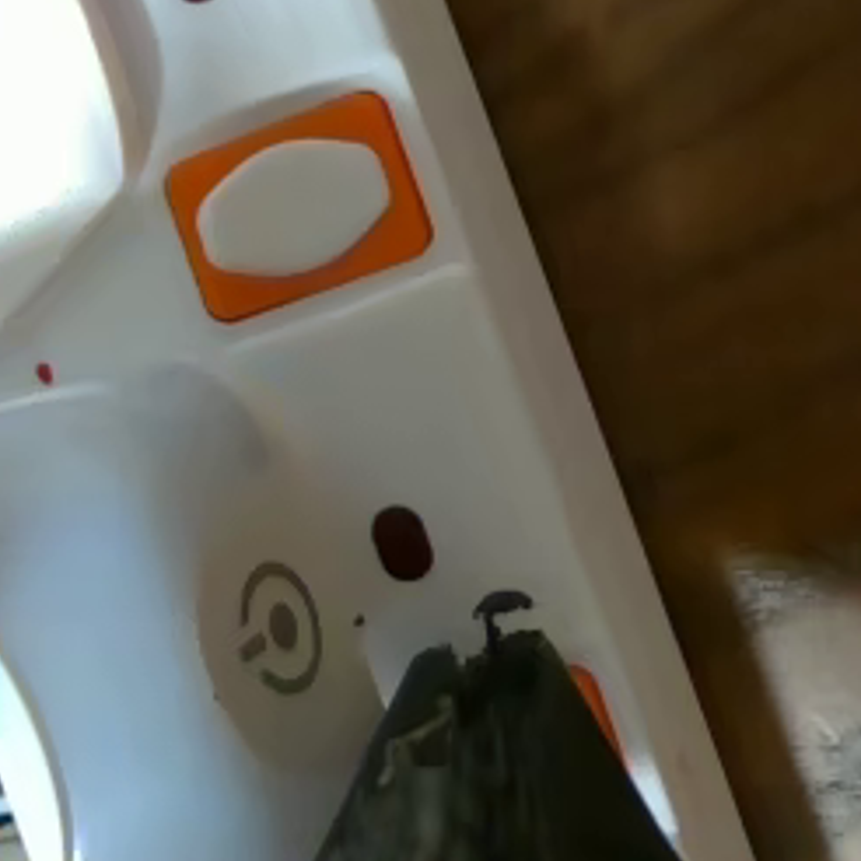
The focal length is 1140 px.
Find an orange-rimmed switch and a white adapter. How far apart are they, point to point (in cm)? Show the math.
Orange-rimmed switch: at (299, 211), depth ≈ 10.4 cm
White adapter: at (113, 110), depth ≈ 10.3 cm
Gap in the image plane ≈ 1.9 cm
Depth gap = 10.4 - 10.3 = 0.1 cm
Distance = √(gap in the image plane² + depth gap²) = √(1.9² + 0.1²) = 1.9 cm
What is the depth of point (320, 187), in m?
0.104
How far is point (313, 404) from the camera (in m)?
0.105
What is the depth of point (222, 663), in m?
0.079
